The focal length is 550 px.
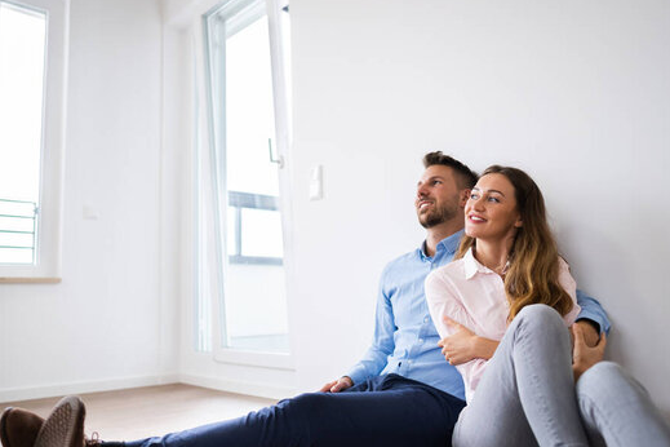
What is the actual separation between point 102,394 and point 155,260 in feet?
2.89

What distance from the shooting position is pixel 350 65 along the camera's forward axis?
90.3 inches

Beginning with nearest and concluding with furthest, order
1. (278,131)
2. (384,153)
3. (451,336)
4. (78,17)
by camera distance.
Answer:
(451,336), (384,153), (278,131), (78,17)

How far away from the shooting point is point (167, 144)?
12.0 ft

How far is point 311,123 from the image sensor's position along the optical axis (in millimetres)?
2452

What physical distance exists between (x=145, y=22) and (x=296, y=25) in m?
1.61

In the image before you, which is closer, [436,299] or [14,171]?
[436,299]

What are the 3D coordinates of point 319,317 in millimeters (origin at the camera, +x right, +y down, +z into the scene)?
(-66, 399, 2329)

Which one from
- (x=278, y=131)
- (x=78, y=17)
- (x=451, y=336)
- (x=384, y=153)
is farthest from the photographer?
(x=78, y=17)

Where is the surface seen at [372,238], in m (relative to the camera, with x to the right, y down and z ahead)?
(0.15, 0.06, 2.13)

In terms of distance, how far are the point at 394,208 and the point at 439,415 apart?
90 centimetres

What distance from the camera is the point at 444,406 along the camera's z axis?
1.36m

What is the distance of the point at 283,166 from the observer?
280 cm

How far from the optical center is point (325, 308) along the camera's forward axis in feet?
7.57

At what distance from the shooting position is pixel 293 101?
255 cm

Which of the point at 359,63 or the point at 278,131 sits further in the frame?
the point at 278,131

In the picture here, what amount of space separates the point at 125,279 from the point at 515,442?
2.88 meters

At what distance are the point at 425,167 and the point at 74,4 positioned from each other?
8.75ft

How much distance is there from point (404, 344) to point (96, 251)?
2.38 m

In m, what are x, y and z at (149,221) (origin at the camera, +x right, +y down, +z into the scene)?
(-1.21, -0.01, 3.56)

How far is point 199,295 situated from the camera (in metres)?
3.52

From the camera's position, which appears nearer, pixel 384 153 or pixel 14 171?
pixel 384 153

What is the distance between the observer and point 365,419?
1256 millimetres
